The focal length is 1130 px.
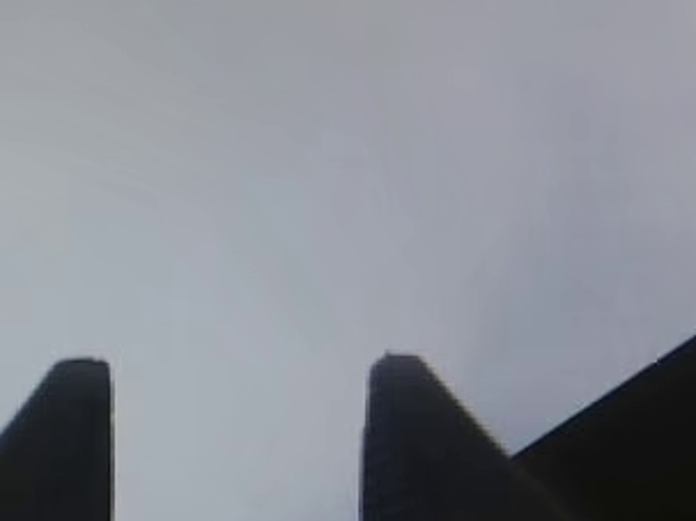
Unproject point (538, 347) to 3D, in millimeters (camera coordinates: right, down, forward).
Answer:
(56, 25, 348)

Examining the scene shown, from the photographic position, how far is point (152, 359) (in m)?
0.335

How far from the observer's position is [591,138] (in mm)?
339

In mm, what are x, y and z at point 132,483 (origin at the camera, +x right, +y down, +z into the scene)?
(-64, 66, 341)

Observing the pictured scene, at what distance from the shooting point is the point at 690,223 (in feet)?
1.137

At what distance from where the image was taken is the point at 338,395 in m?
0.343

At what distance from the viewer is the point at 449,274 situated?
341 millimetres

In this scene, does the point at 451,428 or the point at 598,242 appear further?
the point at 598,242

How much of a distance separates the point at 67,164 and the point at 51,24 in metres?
0.041

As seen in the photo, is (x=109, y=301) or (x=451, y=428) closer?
(x=451, y=428)

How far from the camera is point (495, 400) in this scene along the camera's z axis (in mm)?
349

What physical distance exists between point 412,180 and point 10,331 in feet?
0.414

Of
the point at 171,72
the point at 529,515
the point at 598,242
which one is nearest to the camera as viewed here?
the point at 529,515

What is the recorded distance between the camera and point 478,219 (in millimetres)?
339

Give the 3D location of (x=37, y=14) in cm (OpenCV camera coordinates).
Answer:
(-8.8, -7.0, 31.2)

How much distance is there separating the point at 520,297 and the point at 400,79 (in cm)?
7.4

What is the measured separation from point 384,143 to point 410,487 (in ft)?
0.783

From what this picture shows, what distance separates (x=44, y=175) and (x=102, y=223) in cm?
2.2

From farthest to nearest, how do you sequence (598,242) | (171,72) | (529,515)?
1. (598,242)
2. (171,72)
3. (529,515)

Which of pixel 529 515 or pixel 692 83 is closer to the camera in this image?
pixel 529 515

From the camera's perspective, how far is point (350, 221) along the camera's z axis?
0.334 metres

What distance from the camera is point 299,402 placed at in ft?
1.123

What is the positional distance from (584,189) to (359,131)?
0.223 feet
